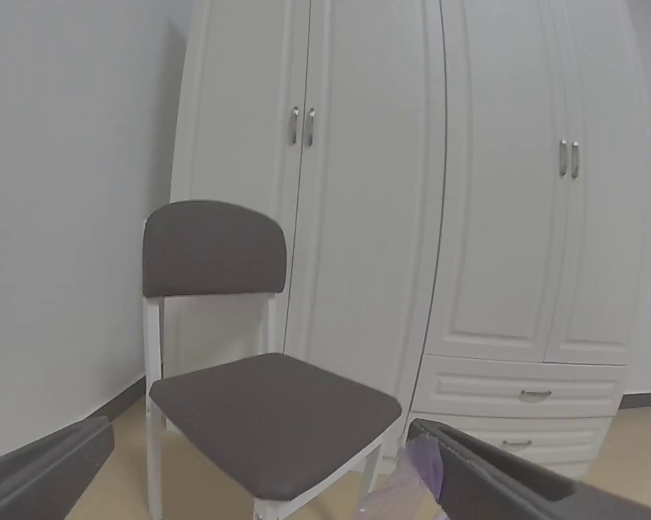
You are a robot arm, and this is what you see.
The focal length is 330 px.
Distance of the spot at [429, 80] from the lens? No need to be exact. Around 0.86 metres.
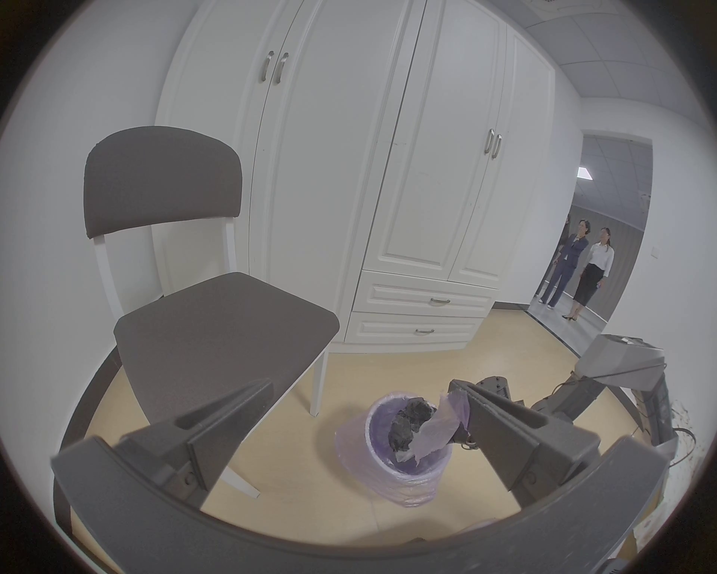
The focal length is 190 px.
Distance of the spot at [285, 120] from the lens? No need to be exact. Around 0.43 metres.
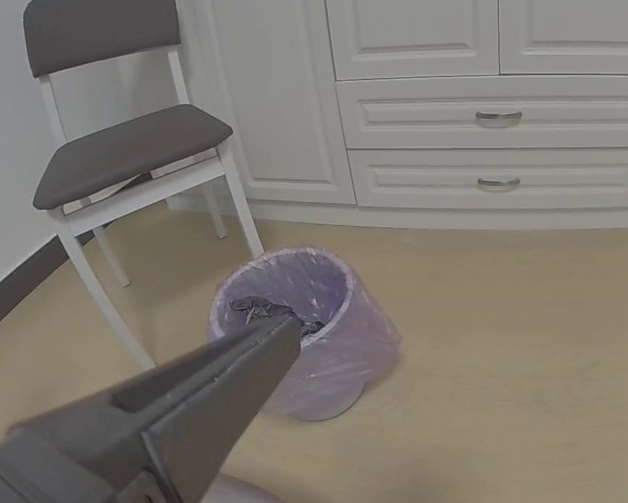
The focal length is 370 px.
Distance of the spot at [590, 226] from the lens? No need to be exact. Around 0.82 metres.
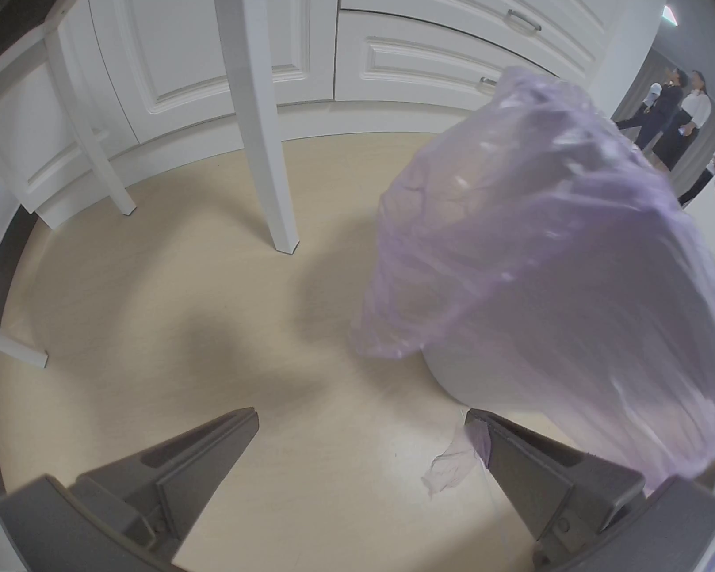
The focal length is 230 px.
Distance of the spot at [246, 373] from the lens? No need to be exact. Around 0.22 metres.
